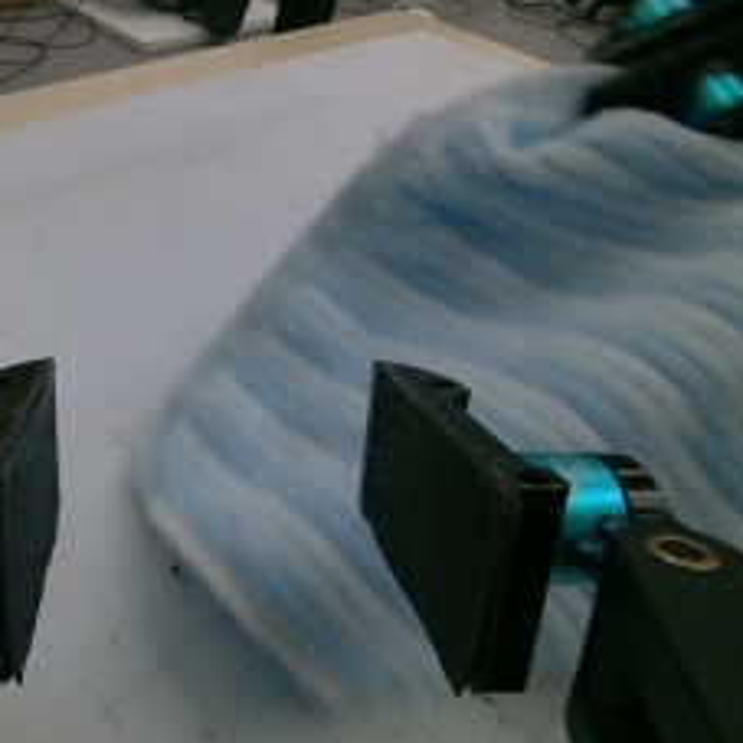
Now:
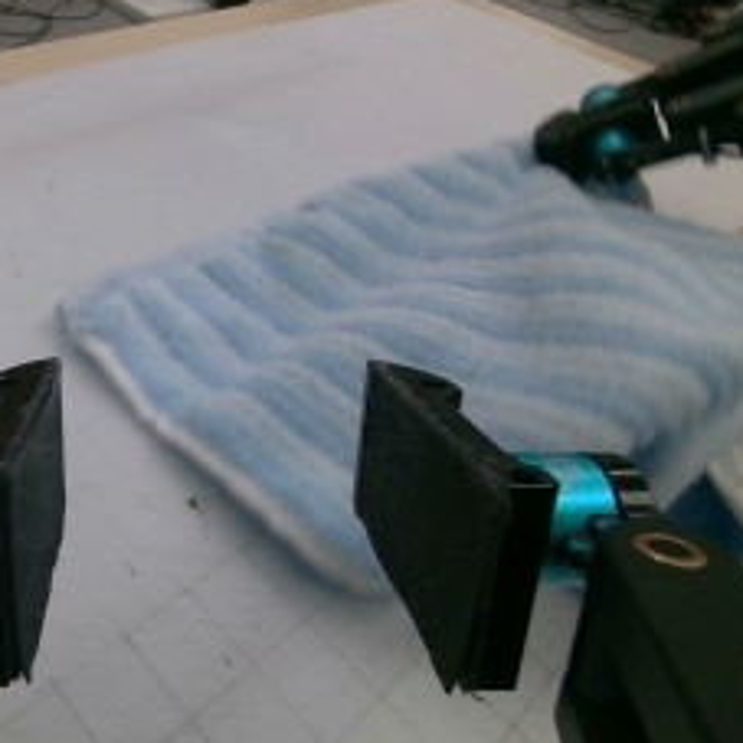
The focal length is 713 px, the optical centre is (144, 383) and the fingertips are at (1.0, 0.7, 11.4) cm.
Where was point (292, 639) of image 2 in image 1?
[275, 712]
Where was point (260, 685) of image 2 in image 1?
out of view
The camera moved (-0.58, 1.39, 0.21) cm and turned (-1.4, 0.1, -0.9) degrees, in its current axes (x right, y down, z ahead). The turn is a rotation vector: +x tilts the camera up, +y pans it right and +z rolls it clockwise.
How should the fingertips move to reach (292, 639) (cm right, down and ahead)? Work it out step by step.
Same point in image 1: (275, 712)
Lens distortion: small
With the camera's turn undone = (275, 712) rotated by (1.4, -0.1, 0.9) degrees = (267, 693)
Shift in y = 693 - 639 = 54 px
Pixels from centre = 693 - 383 = 310 px
Depth = (focal length * move down - pixels from centre * move ahead) / shift = (713 * 1.39 - 310 * 0.21) / 54 = (991.07 - 65.1) / 54 = 925.97 / 54 = 17.1 cm
Right of the camera = (x - centre x) * depth / focal length = (292 - 144) * 17.1 / 713 = 3.5 cm
Down from the camera = (y - centre y) * depth / focal length = (639 - 383) * 17.1 / 713 = 6.1 cm
Offset = (right, down, depth) - fingertips = (3.5, 6.1, 17.1) - (1.0, 0.7, 11.4) = (2.5, 5.4, 5.7) cm
Is that point where the fingertips would close? no
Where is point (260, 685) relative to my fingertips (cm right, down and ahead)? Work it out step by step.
Same point in image 1: out of view, so can't triangulate
Depth ~ 16.4 cm
Right of the camera = (x - centre x) * depth / focal length = (260 - 144) * 16.4 / 713 = 2.7 cm
Down from the camera = (y - centre y) * depth / focal length = (685 - 383) * 16.4 / 713 = 6.9 cm
Offset = (right, down, depth) - fingertips = (2.7, 6.9, 16.4) - (1.0, 0.7, 11.4) = (1.7, 6.2, 5.0) cm
Is that point where the fingertips would close? no
